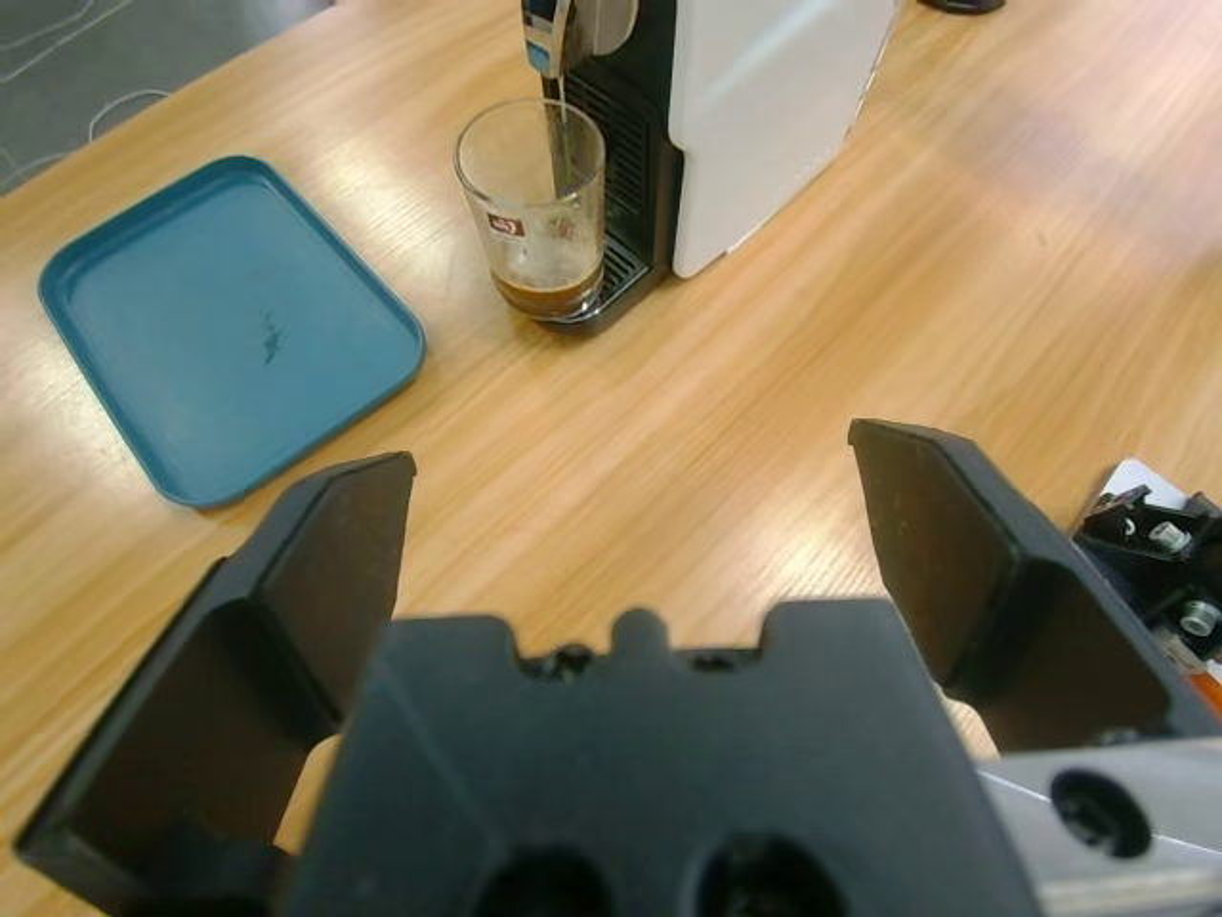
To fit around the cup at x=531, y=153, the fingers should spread 6.3 cm.
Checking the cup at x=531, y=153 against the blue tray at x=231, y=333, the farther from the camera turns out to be the blue tray.
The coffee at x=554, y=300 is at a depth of 32.2 cm.
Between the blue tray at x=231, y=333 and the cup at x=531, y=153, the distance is 22.1 cm.
